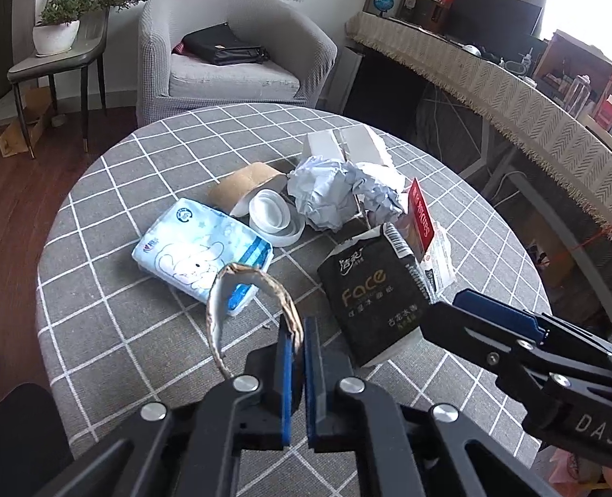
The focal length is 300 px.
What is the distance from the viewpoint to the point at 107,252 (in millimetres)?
170

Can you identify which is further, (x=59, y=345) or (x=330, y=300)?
(x=330, y=300)

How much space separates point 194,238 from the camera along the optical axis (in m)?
0.18

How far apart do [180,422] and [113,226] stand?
0.559ft

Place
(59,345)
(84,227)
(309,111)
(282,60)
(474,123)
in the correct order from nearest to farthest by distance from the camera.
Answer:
(59,345) → (84,227) → (309,111) → (282,60) → (474,123)

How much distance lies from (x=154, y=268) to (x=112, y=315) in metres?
0.04

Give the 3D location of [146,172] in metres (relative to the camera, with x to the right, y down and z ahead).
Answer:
(-0.138, -0.066, 0.231)

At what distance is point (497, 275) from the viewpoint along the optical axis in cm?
26.2

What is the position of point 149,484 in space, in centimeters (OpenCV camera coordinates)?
(-3.1, 4.8, 4.1)

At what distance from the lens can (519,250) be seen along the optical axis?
1.013 feet

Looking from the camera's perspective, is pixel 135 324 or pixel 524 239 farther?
pixel 524 239

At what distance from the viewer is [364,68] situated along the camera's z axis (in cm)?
132.7

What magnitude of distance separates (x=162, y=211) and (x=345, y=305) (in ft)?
0.48

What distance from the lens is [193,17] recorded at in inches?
38.80

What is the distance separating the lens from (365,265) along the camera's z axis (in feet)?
0.58

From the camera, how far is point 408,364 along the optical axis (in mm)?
175

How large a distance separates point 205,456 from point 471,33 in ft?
5.89

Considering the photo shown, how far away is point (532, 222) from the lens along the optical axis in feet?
3.01

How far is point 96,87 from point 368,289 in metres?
1.74

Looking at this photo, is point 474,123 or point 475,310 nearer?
point 475,310

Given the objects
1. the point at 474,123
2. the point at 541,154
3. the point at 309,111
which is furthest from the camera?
the point at 474,123

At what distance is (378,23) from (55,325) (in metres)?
1.63

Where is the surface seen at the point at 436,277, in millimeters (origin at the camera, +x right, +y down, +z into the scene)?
(90, 20, 196)
